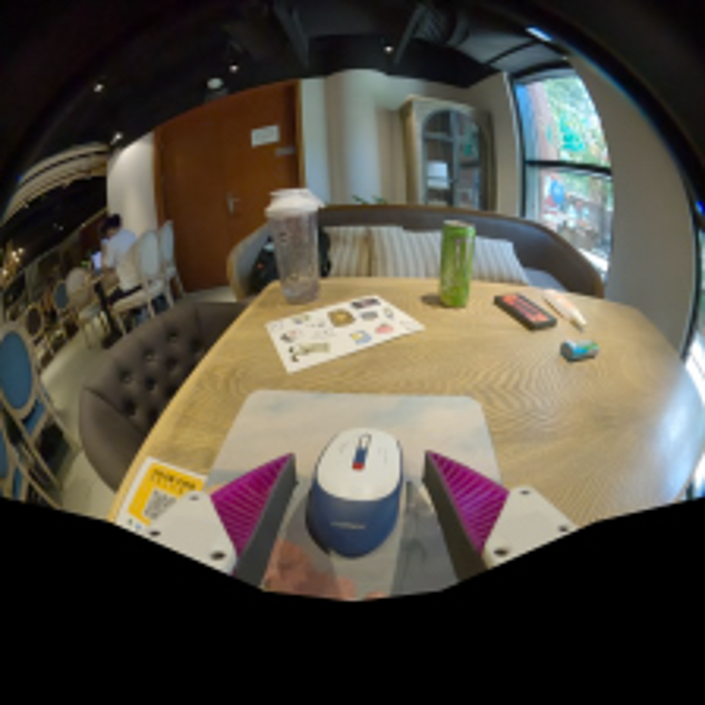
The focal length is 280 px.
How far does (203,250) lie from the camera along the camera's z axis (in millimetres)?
2839

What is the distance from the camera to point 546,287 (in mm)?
1075

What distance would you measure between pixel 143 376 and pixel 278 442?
0.554m

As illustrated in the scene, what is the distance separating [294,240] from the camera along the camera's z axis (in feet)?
1.477

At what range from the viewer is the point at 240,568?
2.36 inches

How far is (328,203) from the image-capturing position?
263.2cm

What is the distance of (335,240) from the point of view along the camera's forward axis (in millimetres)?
1394

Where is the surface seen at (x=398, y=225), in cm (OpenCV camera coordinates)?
(24.9, -70.1, 139.8)

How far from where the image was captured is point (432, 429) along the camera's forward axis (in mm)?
253

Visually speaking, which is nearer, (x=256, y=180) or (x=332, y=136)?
(x=332, y=136)

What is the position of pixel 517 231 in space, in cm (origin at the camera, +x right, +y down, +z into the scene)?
(93.8, -68.6, 124.9)

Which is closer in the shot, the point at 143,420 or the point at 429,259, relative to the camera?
the point at 143,420

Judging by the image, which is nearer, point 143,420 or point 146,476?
point 146,476

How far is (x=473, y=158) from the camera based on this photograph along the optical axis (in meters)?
2.055

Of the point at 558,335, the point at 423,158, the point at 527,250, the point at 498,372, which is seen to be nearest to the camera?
the point at 498,372

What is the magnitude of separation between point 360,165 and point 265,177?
3.447 ft

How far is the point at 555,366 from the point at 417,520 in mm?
300

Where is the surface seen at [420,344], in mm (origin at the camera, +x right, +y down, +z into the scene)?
(95, -10, 381)

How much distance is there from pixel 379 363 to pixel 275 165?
3.054 m

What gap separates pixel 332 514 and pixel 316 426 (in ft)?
0.383

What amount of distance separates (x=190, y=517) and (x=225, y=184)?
340.2cm

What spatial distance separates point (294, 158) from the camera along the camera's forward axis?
7.880 feet

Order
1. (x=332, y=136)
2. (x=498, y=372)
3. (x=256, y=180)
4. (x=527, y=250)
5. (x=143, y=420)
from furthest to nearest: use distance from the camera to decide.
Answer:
1. (x=256, y=180)
2. (x=332, y=136)
3. (x=527, y=250)
4. (x=143, y=420)
5. (x=498, y=372)
